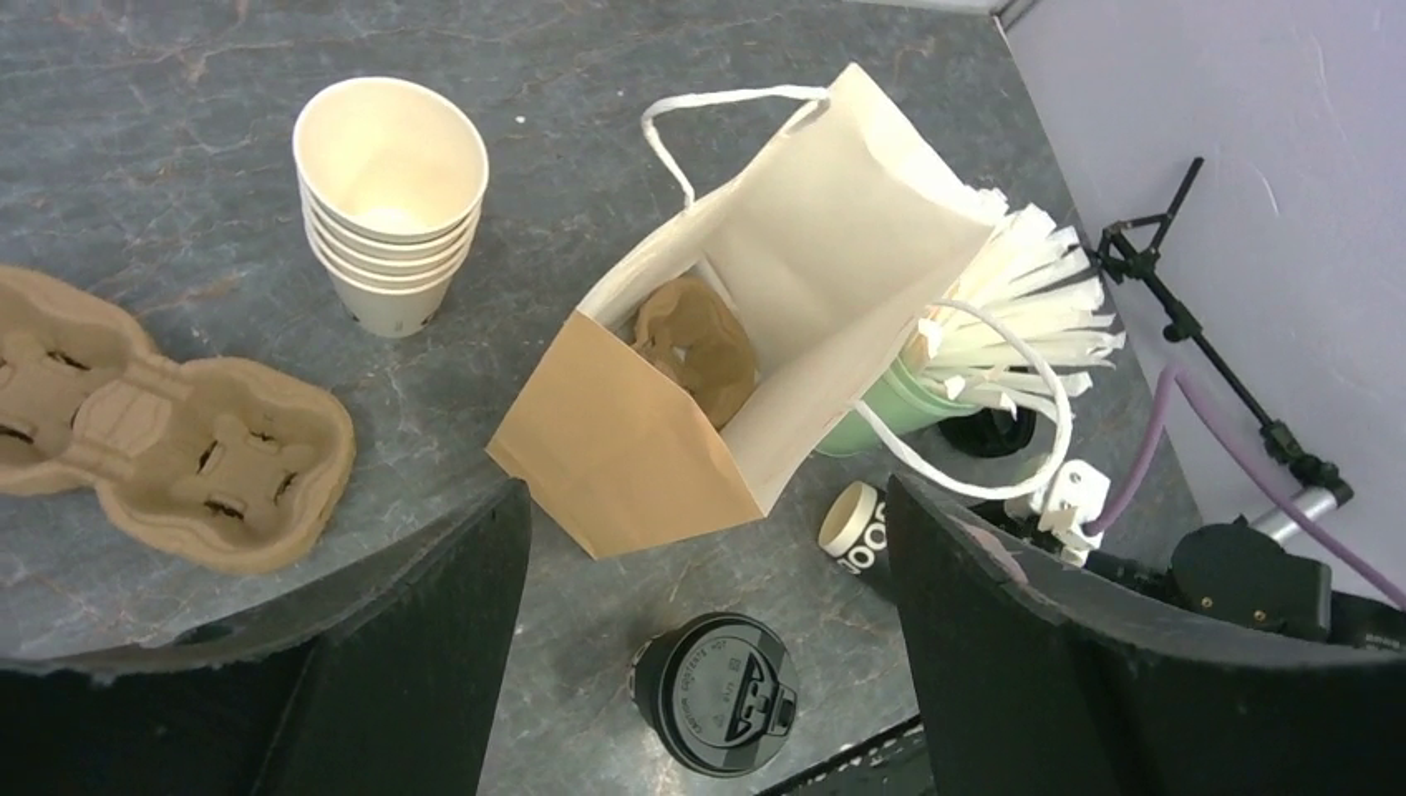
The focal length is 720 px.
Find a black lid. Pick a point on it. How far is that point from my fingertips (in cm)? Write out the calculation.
Where the fingertips would meet: pixel (704, 490), depth ≈ 14.9 cm
Black lid: pixel (725, 697), depth ≈ 40.5 cm
Ahead = object depth - fingertip depth = 40.5 - 14.9 = 25.6 cm
Right of the fingertips ≈ 0.8 cm
Down from the fingertips ≈ 15.0 cm
Straight-line distance = √(ahead² + right² + down²) = √(25.6² + 0.8² + 15.0²) = 29.7 cm
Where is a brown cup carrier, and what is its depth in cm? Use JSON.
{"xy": [208, 443], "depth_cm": 40.9}
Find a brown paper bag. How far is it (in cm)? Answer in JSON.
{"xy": [836, 236], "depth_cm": 43.8}
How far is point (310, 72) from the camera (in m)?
0.529
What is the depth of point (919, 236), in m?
0.399
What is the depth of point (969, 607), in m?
0.098
